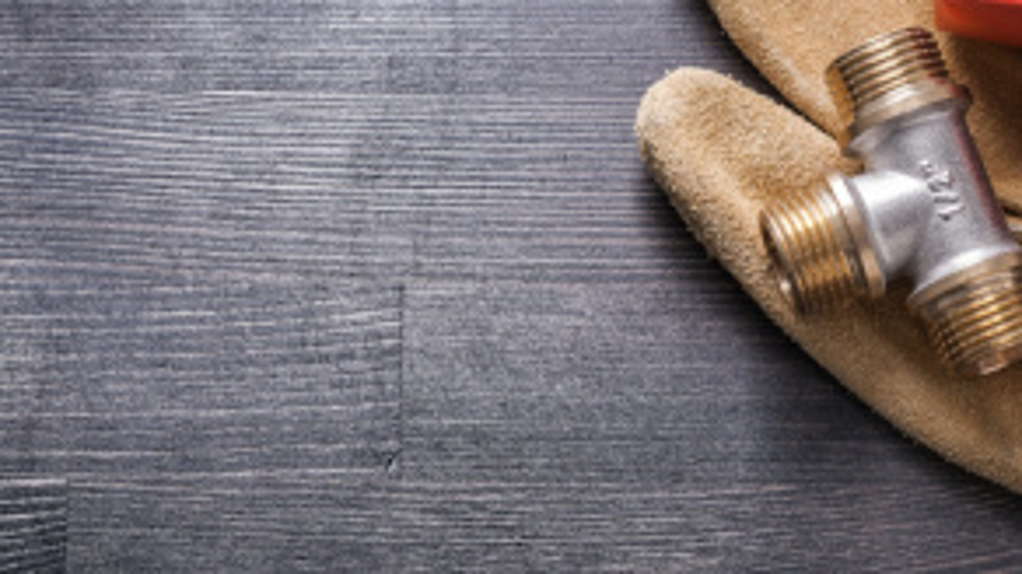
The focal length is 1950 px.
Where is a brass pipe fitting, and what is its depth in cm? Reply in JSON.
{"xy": [908, 215], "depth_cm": 28.1}
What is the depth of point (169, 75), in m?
0.31
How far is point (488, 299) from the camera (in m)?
0.30
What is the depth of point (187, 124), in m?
0.31
